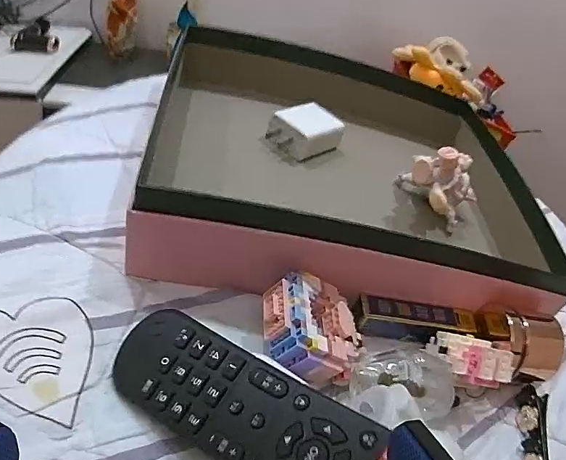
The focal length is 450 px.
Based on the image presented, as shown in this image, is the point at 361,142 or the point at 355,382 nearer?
the point at 355,382

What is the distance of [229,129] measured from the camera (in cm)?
34.3

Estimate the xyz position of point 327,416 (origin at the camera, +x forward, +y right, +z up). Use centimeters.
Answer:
(15.1, 1.8, -6.6)

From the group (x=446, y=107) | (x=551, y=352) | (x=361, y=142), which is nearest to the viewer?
(x=551, y=352)

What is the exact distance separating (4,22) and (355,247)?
1286 mm

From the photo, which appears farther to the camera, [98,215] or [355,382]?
[98,215]

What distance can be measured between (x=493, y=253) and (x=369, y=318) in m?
0.166

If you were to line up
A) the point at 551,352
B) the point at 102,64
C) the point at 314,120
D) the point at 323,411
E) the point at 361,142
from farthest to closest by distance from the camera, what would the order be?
the point at 102,64 > the point at 361,142 > the point at 314,120 > the point at 551,352 > the point at 323,411

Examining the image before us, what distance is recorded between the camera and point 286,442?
0.479 ft

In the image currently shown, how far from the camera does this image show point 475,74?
1.229 m

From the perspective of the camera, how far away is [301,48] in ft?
1.249

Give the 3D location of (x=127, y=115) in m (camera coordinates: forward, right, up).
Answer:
(0.328, -0.117, 0.093)

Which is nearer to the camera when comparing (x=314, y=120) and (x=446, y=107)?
(x=314, y=120)

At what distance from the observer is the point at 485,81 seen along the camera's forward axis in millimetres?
1182

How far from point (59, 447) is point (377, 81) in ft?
1.271

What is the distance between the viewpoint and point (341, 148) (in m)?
0.371

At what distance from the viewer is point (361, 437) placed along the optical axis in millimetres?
143

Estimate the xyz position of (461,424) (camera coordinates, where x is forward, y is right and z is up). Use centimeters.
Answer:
(21.9, 10.4, -10.3)

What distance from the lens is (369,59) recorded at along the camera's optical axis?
121.7 centimetres

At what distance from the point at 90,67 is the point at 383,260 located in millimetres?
1029

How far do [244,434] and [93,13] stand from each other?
1.253 meters

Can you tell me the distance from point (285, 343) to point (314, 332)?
0.014 m

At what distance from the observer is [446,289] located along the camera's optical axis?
0.808 ft
